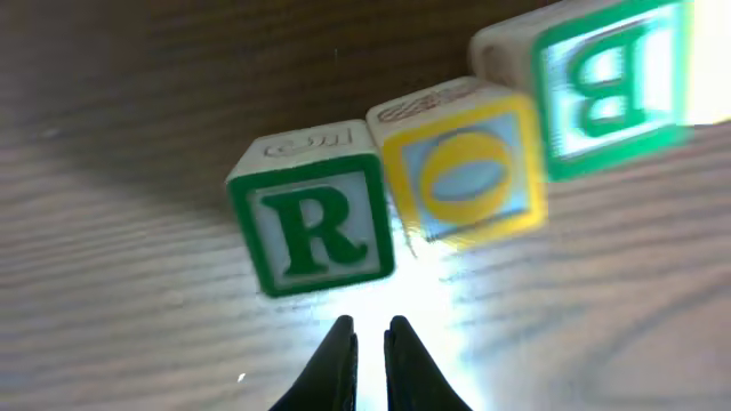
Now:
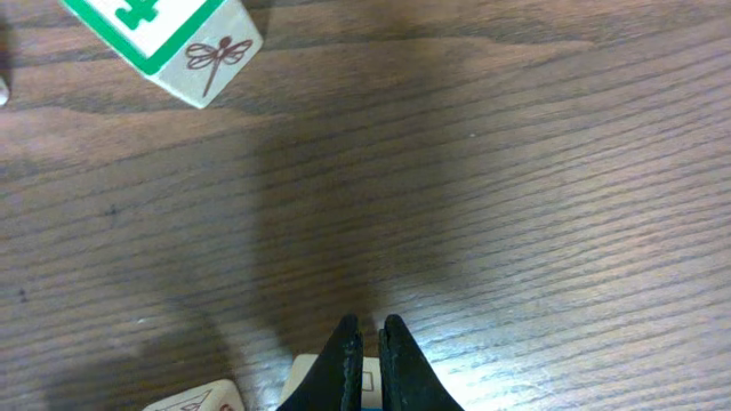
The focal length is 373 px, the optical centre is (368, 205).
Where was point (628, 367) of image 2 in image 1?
out of view
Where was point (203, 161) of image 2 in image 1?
out of view
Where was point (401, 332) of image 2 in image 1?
on the gripper
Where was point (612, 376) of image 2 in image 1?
out of view
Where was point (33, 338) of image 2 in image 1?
out of view
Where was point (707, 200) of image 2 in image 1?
out of view
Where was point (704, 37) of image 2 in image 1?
out of view
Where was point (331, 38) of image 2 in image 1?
out of view
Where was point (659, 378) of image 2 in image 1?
out of view
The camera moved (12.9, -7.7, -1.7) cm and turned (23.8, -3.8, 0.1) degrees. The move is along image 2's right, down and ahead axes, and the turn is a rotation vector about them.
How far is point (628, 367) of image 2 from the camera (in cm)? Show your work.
Match in image 1: out of view, so can't triangulate
Estimated depth ≈ 11.9 cm
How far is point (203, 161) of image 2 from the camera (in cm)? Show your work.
Match in image 1: out of view, so can't triangulate
Estimated depth ≈ 11.4 cm
